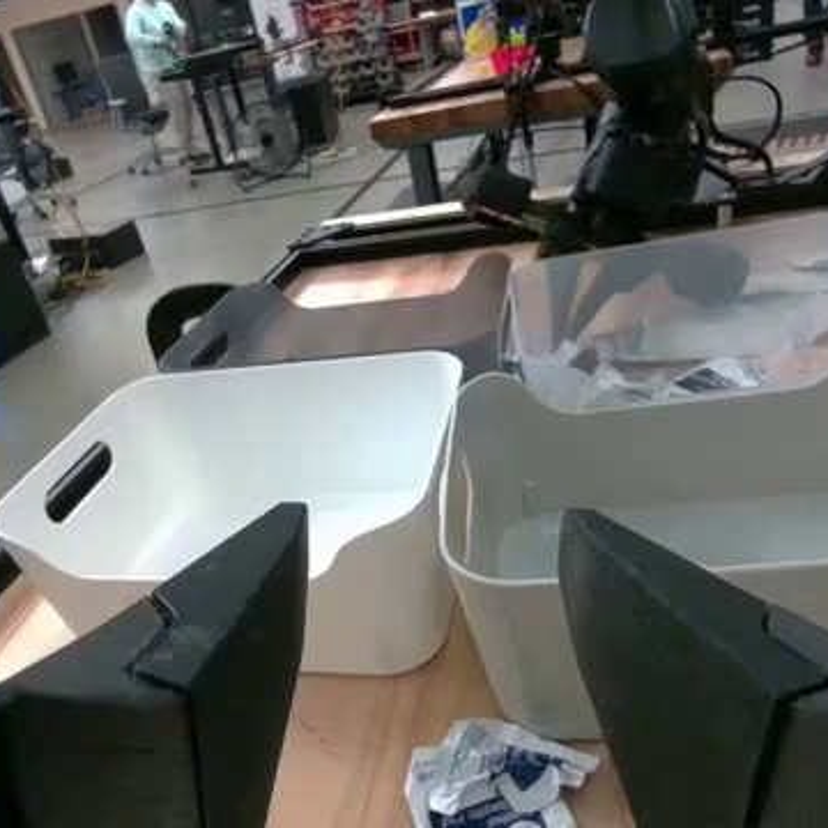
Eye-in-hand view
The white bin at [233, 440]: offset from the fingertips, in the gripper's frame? left 9.6 centimeters, down 10.1 centimeters, forward 30.3 centimeters
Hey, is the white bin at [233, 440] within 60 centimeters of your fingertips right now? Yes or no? yes
